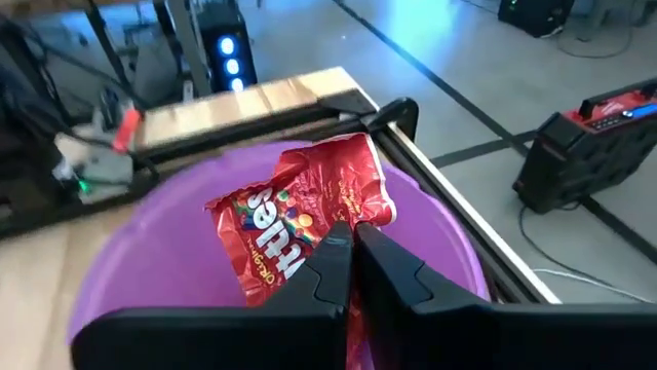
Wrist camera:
Camera distance of the spot at pixel (389, 316)?
7 cm
Depth to the spot at pixel (232, 89), please.
195 cm
what depth is the spot at pixel (468, 167) at
158 cm
Is the spot at pixel (276, 213) out past 20 cm from the camera?
No
distance camera the spot at pixel (451, 31)
273 cm
Kindly provide the distance between the spot at pixel (566, 139) and the spot at pixel (276, 213).
131 cm
What depth would a depth sensor at the camera report for the spot at pixel (566, 139)?
112 cm
